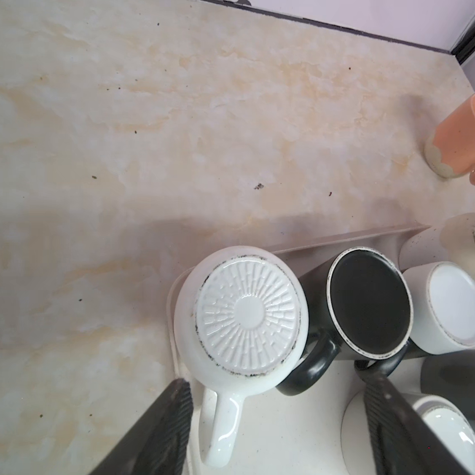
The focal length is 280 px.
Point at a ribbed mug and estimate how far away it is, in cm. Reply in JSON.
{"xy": [246, 319], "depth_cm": 18.6}
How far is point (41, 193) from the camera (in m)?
0.250
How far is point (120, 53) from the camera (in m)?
0.332
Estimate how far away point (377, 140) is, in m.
0.444
